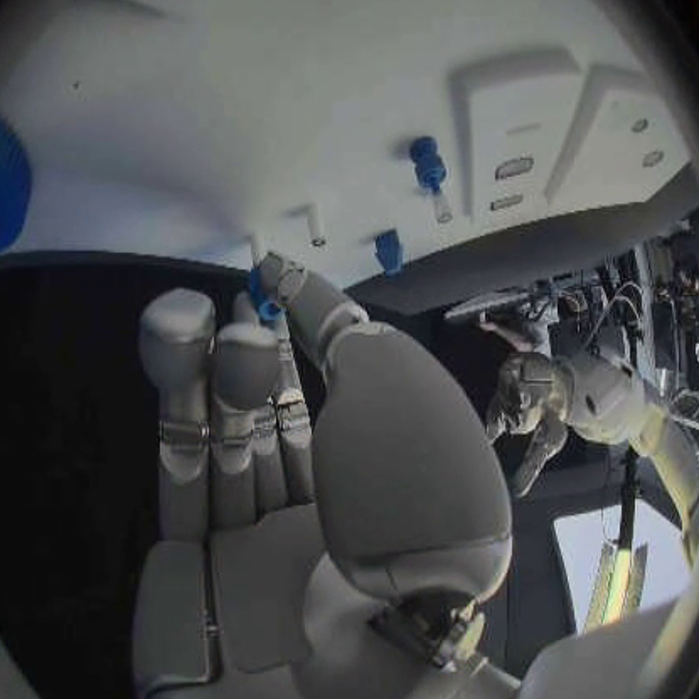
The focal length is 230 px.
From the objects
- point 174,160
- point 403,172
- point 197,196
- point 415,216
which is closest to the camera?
point 174,160

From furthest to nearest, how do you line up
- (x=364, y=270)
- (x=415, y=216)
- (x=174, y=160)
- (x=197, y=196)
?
1. (x=364, y=270)
2. (x=415, y=216)
3. (x=197, y=196)
4. (x=174, y=160)

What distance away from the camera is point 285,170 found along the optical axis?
0.09m

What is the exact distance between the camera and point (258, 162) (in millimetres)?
78

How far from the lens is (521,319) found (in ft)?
4.24

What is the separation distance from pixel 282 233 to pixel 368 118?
3.22 inches

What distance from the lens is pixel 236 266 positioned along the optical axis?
0.15m

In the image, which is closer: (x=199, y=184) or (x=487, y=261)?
(x=199, y=184)

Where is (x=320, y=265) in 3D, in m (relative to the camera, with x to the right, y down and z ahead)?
(-0.025, -0.062, 0.200)

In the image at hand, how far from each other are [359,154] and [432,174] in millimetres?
33

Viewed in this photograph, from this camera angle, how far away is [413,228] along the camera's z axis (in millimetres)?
168

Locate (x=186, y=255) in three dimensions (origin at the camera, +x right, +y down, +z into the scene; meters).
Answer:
(-0.102, -0.051, 0.116)

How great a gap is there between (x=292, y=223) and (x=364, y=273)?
131 millimetres

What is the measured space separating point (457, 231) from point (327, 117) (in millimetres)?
154

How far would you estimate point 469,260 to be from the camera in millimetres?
260

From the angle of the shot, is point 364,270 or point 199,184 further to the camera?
point 364,270

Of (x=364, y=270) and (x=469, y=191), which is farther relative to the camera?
(x=364, y=270)

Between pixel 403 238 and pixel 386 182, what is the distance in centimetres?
7.5

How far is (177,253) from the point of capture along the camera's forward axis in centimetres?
11.1

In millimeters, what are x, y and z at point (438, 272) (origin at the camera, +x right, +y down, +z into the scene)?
(123, -85, 294)

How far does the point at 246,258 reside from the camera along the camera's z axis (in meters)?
0.15

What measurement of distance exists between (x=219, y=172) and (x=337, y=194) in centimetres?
6.2

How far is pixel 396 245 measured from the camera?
0.17 meters
